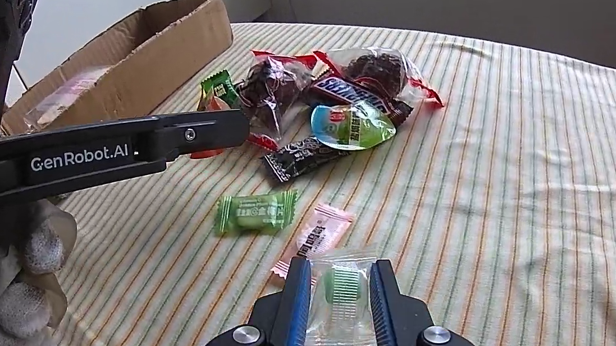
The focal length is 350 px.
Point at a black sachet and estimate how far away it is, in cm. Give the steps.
Pixel: (303, 158)
Edge pixels: (267, 173), (329, 145)
Apparent size = √((329 − 267)² + (173 − 145)²) = 68 px
Physical size ≈ 4.2 cm
Distance = focal length × physical size ÷ apparent size = 350 × 4.2 ÷ 68 = 21.6 cm
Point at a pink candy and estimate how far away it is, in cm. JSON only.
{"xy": [323, 233], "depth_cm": 17.2}
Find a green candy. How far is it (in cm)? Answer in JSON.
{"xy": [255, 213], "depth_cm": 18.5}
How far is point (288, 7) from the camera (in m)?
0.773
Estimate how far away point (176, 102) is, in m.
0.292
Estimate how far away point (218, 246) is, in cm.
17.9
